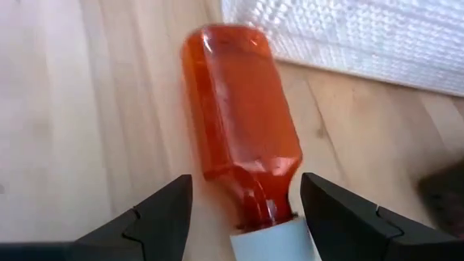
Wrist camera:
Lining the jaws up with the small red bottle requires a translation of 0.003m to the left and 0.022m up.
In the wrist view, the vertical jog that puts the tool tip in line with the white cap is 0.010m down.
